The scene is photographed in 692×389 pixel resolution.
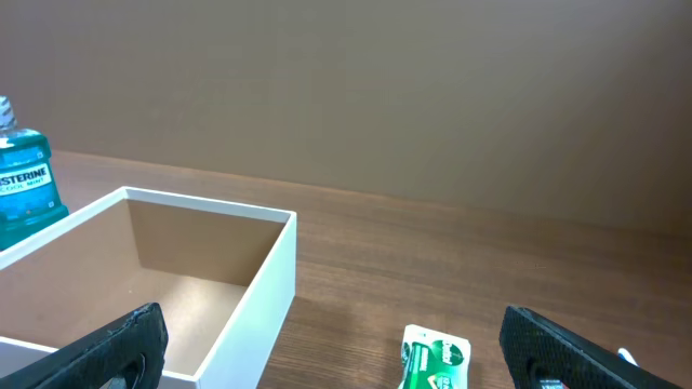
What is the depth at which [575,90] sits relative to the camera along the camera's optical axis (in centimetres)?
51.5

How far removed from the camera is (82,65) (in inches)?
24.67

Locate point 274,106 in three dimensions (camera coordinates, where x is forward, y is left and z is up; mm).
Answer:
(601, 117, 149)

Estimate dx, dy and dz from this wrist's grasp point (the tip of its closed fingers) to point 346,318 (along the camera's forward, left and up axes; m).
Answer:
(0.261, -0.004, -0.092)

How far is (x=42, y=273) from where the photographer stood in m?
0.277

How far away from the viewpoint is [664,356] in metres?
0.342

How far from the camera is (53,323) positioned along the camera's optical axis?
29.5 cm

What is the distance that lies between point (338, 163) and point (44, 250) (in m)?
0.431

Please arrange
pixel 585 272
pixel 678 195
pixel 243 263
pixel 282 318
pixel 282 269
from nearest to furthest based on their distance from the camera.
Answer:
pixel 282 269 → pixel 282 318 → pixel 243 263 → pixel 585 272 → pixel 678 195

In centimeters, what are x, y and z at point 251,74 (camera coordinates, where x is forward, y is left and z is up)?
(58.3, 15.2, 19.9)

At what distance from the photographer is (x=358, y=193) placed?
2.071 feet

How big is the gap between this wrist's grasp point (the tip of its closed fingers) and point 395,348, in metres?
0.259

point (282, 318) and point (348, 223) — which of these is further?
point (348, 223)

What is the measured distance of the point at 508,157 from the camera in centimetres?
57.3

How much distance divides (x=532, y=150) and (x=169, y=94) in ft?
2.060

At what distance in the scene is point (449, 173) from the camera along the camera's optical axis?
1.973 feet

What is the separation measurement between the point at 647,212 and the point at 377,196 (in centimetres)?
44.4

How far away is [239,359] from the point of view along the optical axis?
23.2cm

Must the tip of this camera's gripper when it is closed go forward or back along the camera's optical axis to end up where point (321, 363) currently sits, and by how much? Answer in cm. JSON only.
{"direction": "forward", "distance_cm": 20.9}

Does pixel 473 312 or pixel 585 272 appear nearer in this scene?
pixel 473 312

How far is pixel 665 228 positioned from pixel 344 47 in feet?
1.997

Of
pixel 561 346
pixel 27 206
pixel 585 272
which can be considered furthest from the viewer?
pixel 585 272

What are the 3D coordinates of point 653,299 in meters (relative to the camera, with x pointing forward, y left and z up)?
(0.421, -0.377, -0.129)

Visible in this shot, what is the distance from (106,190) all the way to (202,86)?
0.767 feet

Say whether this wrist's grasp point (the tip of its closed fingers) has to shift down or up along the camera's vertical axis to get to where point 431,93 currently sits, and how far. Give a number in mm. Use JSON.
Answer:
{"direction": "up", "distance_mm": 192}

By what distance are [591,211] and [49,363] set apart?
2.323 feet
